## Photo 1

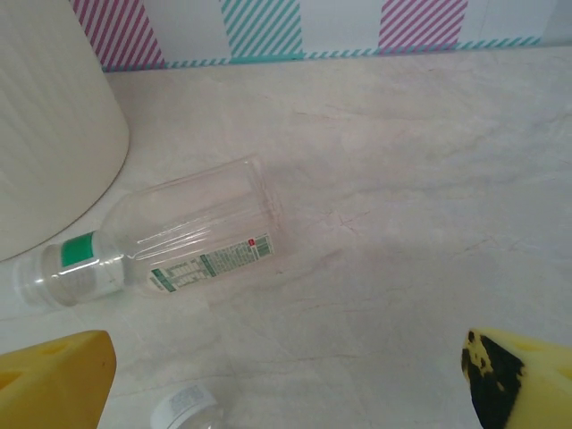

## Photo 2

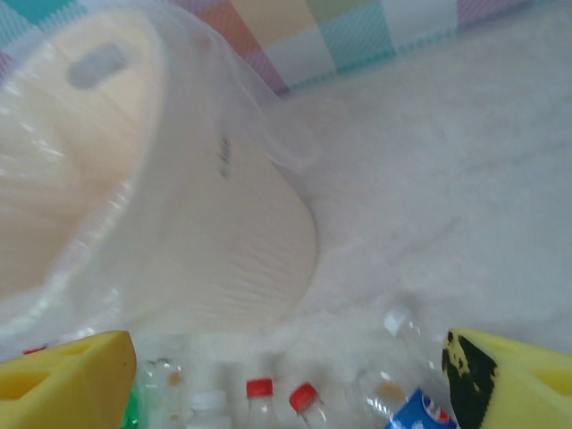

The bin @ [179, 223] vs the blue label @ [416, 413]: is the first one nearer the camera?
yes
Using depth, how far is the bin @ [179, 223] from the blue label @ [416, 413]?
Just about 259mm.
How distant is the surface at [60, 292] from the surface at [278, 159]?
roughly 195mm
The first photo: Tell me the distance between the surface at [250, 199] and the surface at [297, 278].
My estimate is 78mm.
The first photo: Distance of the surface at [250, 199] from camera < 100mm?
no
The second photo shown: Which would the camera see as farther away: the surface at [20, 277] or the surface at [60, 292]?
I'd go with the surface at [20, 277].
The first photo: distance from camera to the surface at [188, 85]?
386mm from the camera.
